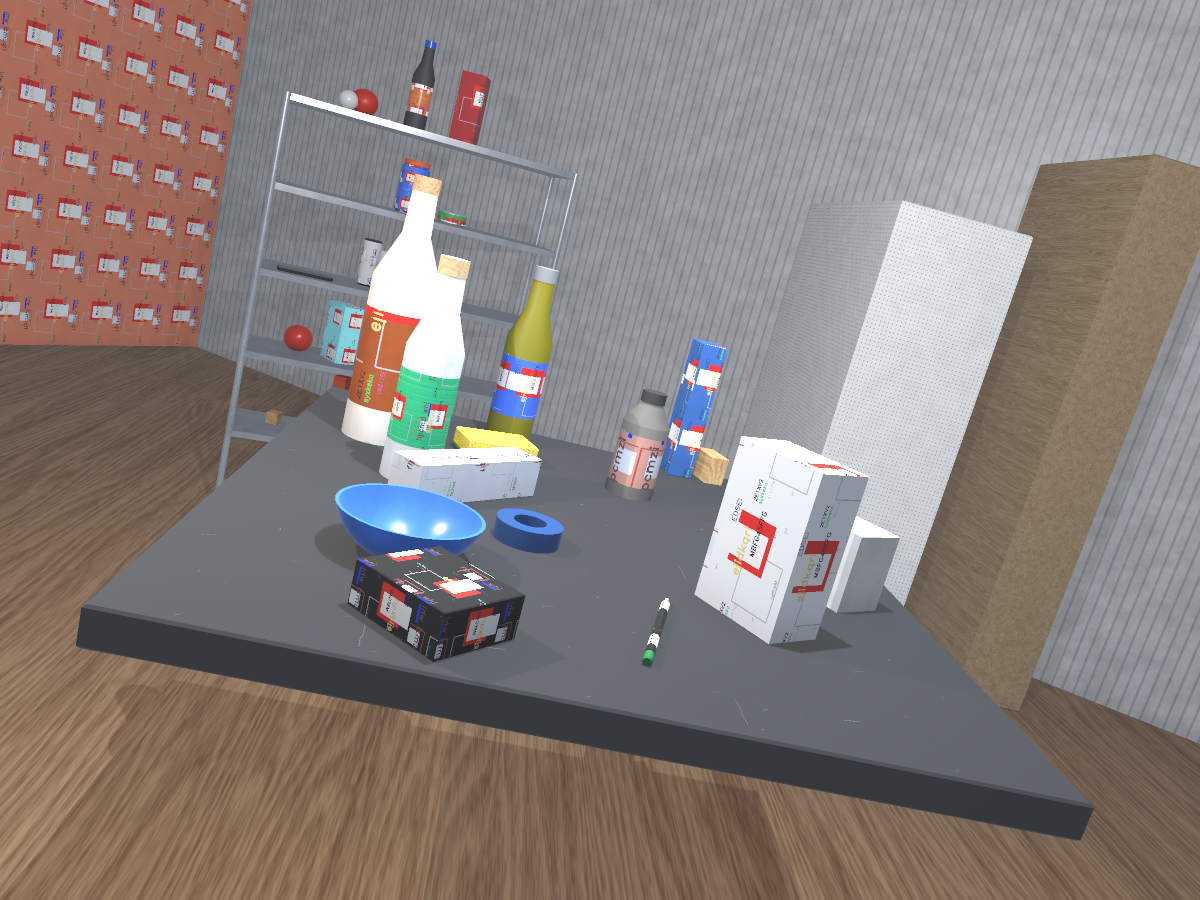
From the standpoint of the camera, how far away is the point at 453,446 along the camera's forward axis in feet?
3.79

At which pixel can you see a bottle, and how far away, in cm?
(430,369), 94.3 cm

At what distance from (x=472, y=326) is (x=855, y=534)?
10.504 feet

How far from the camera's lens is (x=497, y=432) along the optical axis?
117.7cm

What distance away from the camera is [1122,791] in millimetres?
2465

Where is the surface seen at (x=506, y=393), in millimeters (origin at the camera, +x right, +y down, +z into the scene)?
(-119, -72, 1215)

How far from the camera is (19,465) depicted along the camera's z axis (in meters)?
2.68

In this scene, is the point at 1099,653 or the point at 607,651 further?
the point at 1099,653

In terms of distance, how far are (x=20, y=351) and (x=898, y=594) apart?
3.43 meters

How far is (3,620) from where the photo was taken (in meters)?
1.90

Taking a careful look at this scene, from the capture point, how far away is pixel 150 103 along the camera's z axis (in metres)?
4.05

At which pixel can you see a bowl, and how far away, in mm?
(406, 519), 829 mm

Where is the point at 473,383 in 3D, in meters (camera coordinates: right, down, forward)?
(-0.397, -0.209, 2.998)

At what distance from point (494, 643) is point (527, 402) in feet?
1.92

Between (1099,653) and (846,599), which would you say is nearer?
(846,599)

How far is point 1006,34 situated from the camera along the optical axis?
3.00 meters

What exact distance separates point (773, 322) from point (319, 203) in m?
2.15

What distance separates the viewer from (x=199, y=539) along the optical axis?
71.4 centimetres

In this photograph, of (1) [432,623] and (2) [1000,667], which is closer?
(1) [432,623]
